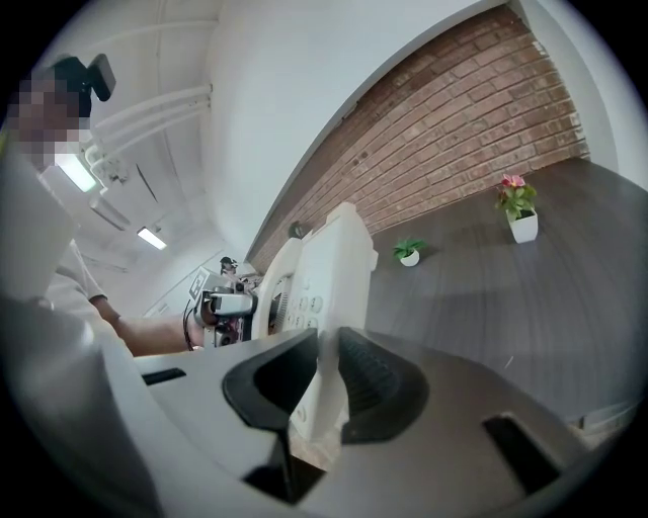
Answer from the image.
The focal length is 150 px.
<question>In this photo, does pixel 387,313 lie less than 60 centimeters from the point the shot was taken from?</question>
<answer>yes</answer>
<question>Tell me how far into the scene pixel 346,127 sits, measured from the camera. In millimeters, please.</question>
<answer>From where the picture was taken, pixel 346,127 is about 705 millimeters away.</answer>
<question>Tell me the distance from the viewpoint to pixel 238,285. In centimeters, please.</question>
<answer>The camera is separated from pixel 238,285 by 27.8 centimeters.</answer>
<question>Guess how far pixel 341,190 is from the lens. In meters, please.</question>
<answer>The depth of pixel 341,190 is 0.999 meters.</answer>
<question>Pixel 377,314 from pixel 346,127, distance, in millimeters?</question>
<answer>From pixel 377,314 to pixel 346,127 it is 918 millimeters.</answer>
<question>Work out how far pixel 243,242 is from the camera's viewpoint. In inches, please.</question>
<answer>The range from the camera to pixel 243,242 is 111.5 inches.</answer>
